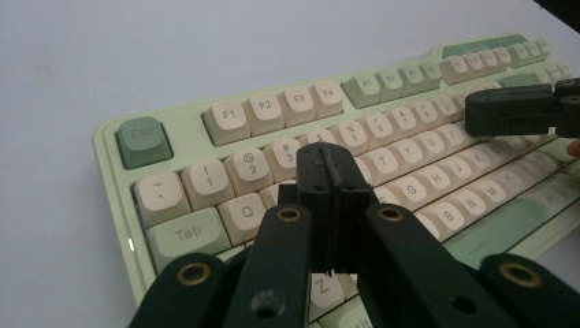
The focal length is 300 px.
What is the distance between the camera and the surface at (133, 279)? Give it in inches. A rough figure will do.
4
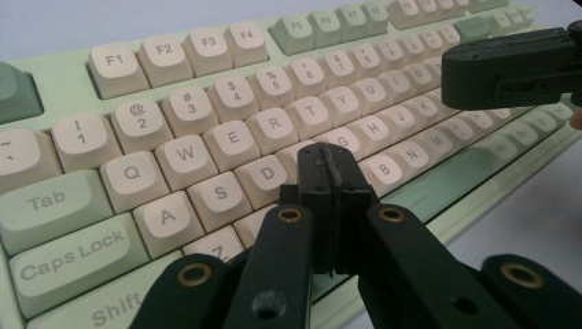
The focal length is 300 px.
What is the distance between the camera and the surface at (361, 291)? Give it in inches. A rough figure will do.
3
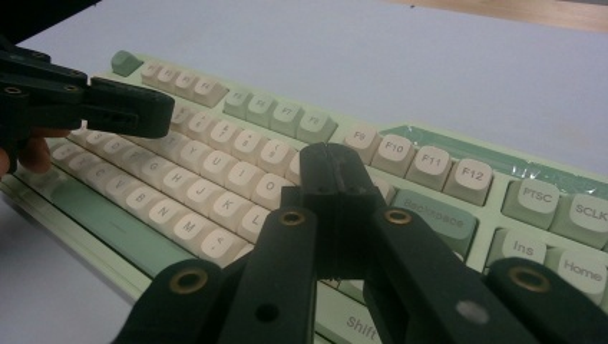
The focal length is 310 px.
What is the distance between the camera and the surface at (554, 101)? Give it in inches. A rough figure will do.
8
